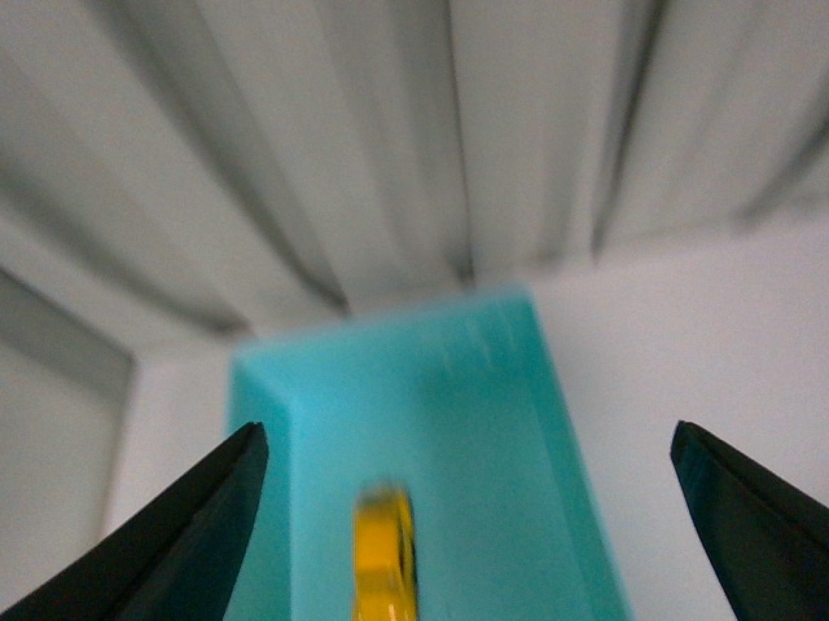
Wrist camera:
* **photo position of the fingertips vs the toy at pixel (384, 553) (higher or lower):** higher
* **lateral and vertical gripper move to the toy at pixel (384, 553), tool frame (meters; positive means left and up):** [0.03, -0.25]
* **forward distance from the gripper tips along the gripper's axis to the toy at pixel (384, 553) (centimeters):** 15
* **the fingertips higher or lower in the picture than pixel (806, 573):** higher
